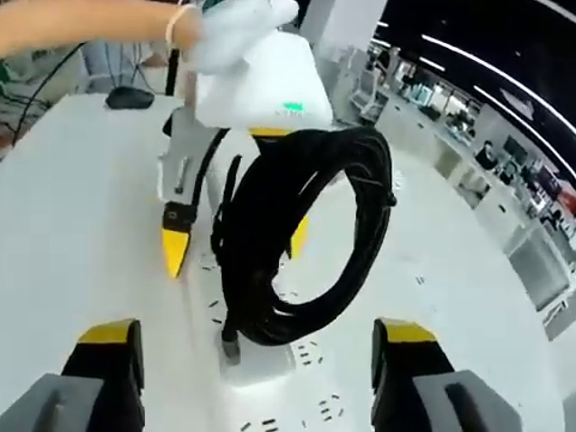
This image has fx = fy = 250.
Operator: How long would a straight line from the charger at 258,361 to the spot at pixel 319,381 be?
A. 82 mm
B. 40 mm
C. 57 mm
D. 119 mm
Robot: C
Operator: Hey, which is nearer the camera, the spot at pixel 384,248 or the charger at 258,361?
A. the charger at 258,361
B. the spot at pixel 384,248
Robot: A
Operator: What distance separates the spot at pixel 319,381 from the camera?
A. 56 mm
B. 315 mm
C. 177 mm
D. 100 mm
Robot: C
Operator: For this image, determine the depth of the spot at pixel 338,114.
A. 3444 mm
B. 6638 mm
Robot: A
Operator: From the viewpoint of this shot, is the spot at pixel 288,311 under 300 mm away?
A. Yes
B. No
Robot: A
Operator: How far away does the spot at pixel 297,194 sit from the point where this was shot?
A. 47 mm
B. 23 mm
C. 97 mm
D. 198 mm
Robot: C
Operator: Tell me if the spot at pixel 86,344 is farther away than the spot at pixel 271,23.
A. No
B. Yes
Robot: A
